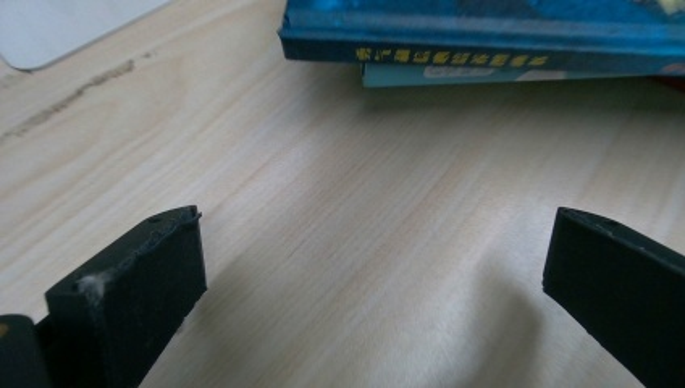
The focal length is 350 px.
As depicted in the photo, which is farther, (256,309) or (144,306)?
(256,309)

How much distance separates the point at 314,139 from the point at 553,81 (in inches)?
3.92

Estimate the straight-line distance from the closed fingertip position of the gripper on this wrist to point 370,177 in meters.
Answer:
0.01

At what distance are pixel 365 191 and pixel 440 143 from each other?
1.33 inches

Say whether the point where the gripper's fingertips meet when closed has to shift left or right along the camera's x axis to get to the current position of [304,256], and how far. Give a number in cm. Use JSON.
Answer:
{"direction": "left", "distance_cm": 2.1}

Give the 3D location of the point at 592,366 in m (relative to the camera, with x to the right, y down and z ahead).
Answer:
(0.067, 0.046, 0.093)

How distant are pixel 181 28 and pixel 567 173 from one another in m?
0.16

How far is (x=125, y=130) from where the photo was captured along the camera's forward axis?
0.12 metres

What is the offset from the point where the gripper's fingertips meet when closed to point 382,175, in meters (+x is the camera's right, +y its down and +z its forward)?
(0.004, -0.014, 0.005)

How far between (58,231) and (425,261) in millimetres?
112

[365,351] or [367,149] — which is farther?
[367,149]

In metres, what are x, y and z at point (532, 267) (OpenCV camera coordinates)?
(0.057, 0.022, 0.105)

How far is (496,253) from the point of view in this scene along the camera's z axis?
107 mm

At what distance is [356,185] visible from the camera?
0.12 meters

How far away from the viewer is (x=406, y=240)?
0.355 feet

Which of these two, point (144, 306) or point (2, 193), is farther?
point (2, 193)

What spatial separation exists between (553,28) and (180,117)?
0.395ft

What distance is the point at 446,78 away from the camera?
0.10m

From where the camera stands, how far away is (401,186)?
11.7 centimetres

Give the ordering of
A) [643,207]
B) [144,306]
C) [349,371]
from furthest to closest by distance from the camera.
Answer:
[643,207], [349,371], [144,306]

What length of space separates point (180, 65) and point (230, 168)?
0.05 metres

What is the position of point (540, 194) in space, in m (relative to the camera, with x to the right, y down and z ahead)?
(0.066, 0.000, 0.117)

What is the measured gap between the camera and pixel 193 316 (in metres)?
0.10

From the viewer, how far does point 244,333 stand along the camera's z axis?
0.10 meters

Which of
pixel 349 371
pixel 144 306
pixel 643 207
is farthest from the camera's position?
pixel 643 207

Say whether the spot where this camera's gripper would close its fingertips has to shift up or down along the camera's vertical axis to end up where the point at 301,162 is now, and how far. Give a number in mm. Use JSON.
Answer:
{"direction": "up", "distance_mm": 18}

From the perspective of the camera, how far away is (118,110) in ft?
0.42
